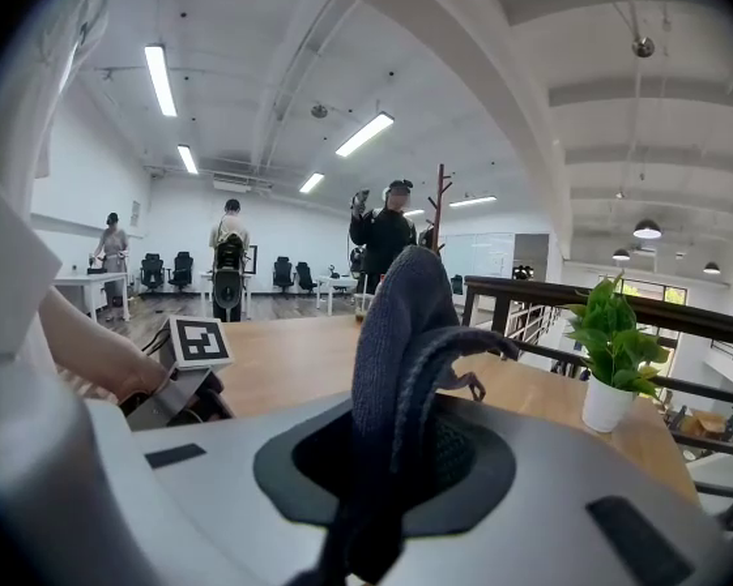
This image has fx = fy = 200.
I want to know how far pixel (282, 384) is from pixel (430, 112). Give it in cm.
404.9
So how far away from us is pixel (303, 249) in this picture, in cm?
588.5
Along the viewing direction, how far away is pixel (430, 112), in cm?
251.9
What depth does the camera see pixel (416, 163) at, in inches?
165.6
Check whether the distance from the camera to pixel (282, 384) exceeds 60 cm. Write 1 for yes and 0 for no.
0
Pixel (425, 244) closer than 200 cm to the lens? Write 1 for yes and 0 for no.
1
